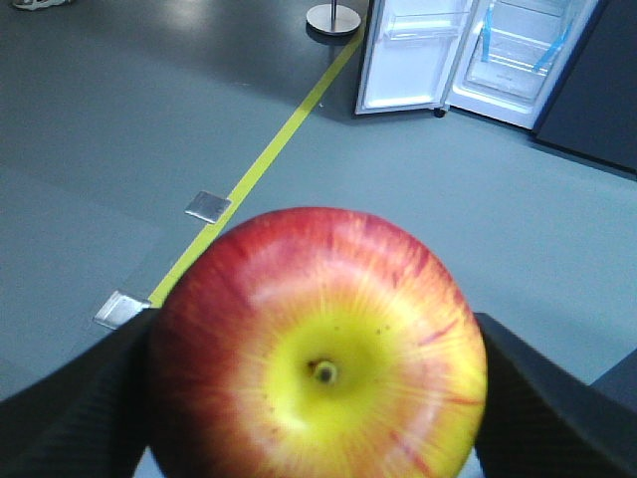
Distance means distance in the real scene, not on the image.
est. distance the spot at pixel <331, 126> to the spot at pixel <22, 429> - 6.5 feet
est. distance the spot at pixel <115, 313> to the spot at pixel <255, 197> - 1.9 feet
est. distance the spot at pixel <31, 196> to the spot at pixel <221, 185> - 2.1 feet
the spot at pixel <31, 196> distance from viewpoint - 5.5 feet
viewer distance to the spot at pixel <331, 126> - 6.6 feet
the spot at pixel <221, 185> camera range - 5.8 feet
